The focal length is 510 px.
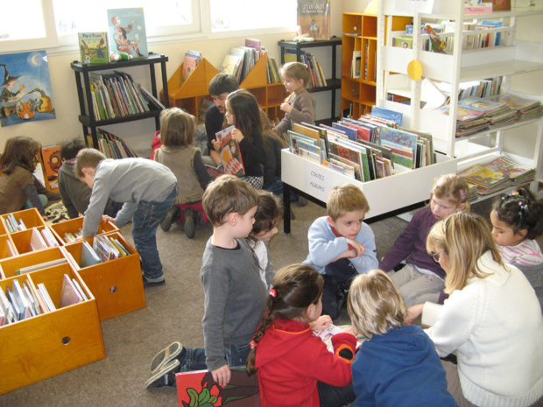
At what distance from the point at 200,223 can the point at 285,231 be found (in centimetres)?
62

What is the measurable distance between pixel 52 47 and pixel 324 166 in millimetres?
2603

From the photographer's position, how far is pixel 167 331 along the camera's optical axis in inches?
103

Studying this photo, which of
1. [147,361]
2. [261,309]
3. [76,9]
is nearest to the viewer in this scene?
[261,309]

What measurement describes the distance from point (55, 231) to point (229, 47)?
283 centimetres

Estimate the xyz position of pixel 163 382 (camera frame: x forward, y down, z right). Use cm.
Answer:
(221, 78, -47)

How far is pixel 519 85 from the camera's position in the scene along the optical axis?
12.7 feet

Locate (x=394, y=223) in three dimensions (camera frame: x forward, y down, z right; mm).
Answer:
(3686, 146, 890)

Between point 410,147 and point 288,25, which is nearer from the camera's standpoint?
point 410,147

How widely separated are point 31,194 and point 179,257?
106cm

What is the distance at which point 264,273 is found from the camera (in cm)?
209

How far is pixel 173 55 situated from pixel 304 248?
2.45 metres

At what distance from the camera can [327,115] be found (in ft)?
19.7

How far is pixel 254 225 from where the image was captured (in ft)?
6.54

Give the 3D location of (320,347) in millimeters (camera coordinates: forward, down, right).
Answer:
(1611, 457, 156)

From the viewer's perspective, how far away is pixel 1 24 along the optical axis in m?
4.06

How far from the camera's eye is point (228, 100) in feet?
11.5

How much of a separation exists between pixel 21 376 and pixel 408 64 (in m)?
2.72

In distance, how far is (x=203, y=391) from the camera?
6.03 feet

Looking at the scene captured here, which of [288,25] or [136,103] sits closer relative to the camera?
[136,103]

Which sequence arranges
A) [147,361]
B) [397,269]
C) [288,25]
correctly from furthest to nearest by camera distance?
[288,25] → [397,269] → [147,361]

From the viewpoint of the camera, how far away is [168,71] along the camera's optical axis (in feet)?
15.7
